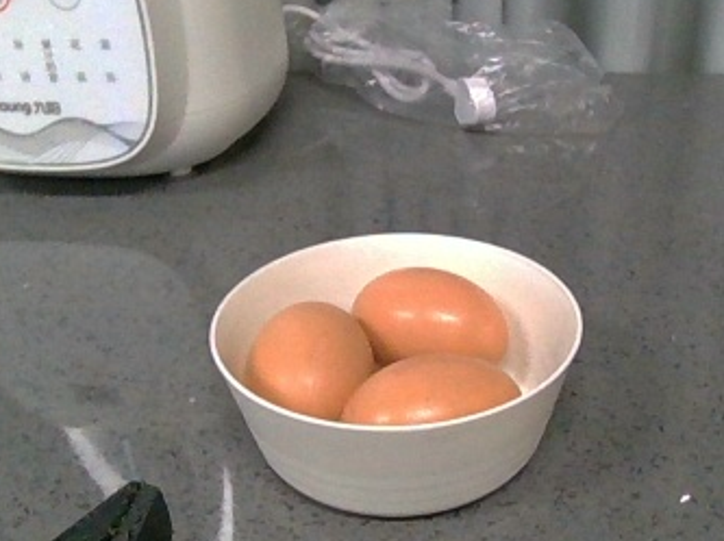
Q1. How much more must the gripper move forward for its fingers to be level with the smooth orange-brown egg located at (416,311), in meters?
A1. About 0.183 meters along the axis.

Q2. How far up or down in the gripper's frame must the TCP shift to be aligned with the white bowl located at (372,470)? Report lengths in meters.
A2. Shift 0.090 meters down.

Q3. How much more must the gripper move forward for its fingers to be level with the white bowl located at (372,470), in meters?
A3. About 0.112 meters along the axis.

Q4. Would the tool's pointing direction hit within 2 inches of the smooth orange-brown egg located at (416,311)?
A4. No.

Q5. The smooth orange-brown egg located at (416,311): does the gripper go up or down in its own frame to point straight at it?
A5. Move the gripper down.

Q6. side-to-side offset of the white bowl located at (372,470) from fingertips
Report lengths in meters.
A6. 0.026 meters to the left.

